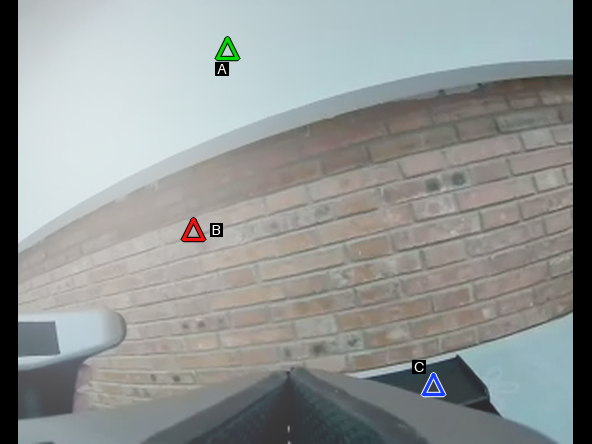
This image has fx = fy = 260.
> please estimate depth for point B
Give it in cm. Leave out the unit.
71.9
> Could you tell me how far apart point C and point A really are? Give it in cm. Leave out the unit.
86.3
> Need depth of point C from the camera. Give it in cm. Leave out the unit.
38.0
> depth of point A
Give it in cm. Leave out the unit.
57.0
